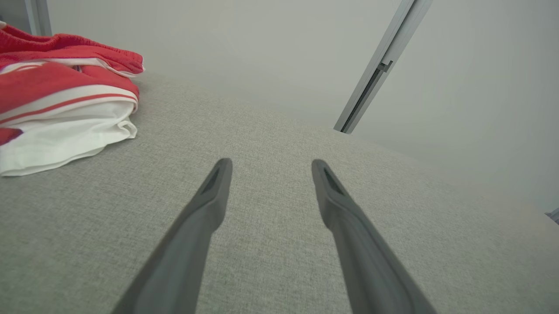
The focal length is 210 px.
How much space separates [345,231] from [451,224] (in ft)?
1.004

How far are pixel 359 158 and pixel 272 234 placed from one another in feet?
0.703

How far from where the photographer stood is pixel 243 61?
2.152 feet

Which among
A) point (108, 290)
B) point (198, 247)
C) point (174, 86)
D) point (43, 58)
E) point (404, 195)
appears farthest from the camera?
point (174, 86)

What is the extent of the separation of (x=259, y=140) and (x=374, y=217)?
175 mm

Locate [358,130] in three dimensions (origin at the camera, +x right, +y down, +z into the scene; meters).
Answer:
(0.281, -0.074, 0.763)

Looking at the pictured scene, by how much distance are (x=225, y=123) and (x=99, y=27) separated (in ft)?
2.182

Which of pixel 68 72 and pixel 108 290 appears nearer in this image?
pixel 108 290

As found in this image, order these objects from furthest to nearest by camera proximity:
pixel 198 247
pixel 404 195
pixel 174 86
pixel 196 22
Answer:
pixel 196 22, pixel 174 86, pixel 404 195, pixel 198 247

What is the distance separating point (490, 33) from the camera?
561mm

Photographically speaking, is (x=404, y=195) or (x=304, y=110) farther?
(x=304, y=110)

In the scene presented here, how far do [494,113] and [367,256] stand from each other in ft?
3.080

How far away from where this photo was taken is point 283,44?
2.040ft

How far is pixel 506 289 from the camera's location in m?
0.220

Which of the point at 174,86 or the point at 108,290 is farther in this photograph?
the point at 174,86

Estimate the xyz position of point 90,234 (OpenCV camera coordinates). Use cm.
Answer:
(-13.8, 6.1, 15.1)

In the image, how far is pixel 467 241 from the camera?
0.858 feet

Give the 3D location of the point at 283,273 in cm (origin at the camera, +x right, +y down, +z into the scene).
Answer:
(0.3, 9.7, 16.9)

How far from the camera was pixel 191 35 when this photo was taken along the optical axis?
0.626 metres

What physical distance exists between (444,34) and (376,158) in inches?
19.59

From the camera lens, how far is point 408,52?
24.16 inches

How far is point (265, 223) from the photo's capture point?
0.649 feet

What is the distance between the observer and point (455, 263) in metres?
0.227
